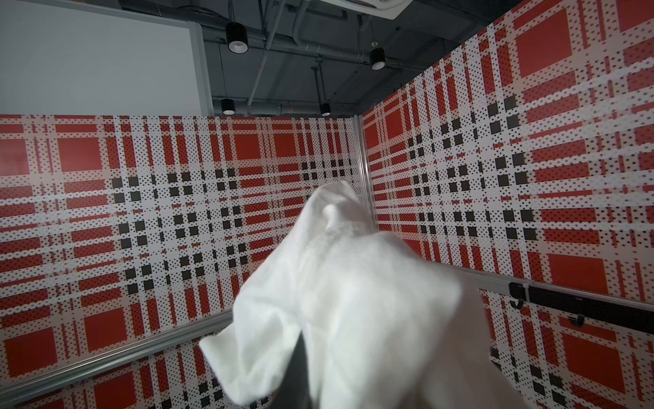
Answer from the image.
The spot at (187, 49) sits 68.3 centimeters from the camera.
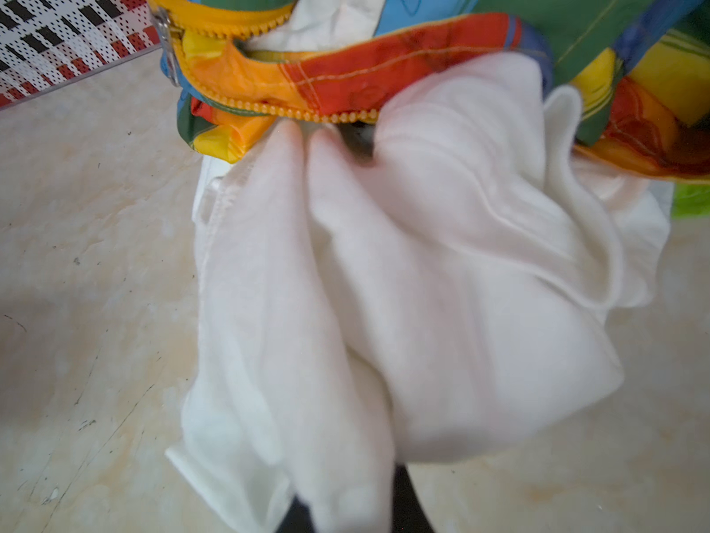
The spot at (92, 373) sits 25.1 centimeters from the camera.
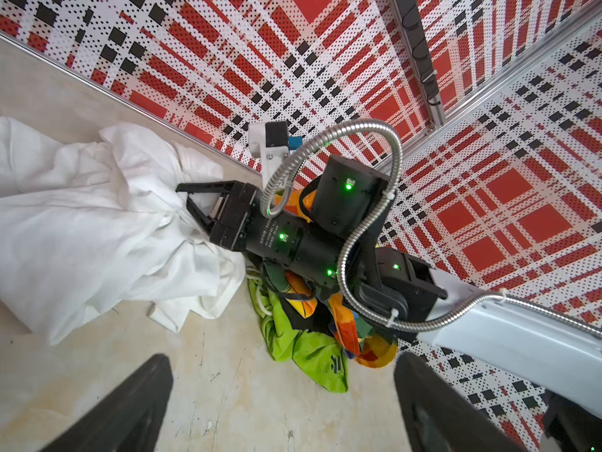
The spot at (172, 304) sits 29.8 centimeters from the camera.
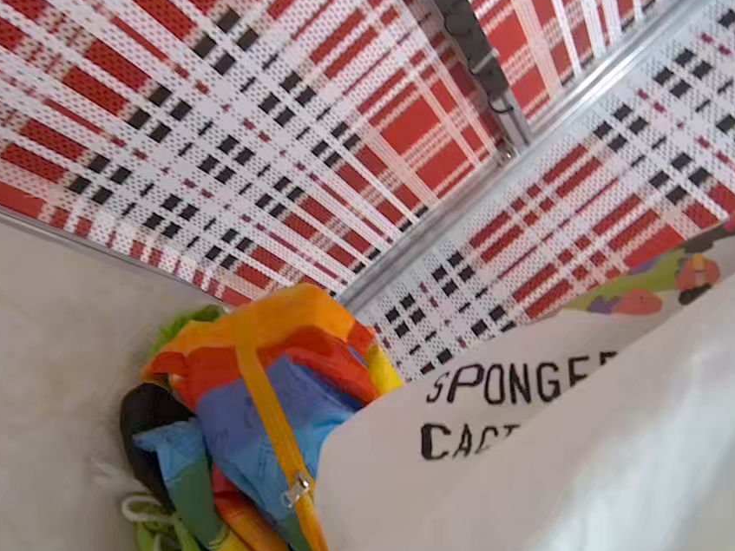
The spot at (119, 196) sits 66.2 centimeters from the camera.
